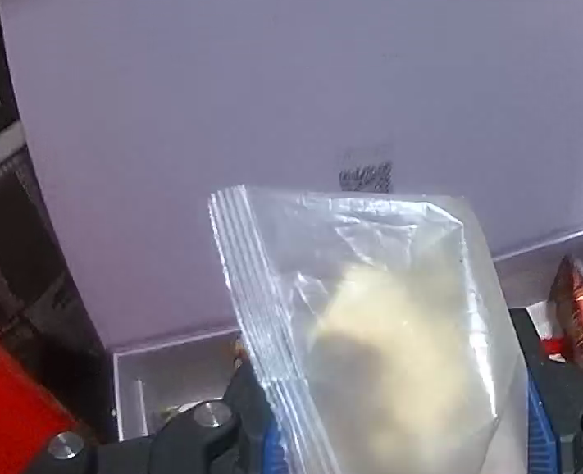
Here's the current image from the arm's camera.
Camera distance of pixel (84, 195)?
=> Estimated at 15.8 cm.
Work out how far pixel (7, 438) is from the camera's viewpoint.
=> Its depth is about 11.6 cm.
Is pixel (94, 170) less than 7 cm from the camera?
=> No
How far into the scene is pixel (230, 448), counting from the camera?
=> I'd say 8.1 cm.
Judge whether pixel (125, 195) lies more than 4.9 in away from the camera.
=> Yes
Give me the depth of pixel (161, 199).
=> Roughly 16.4 cm.
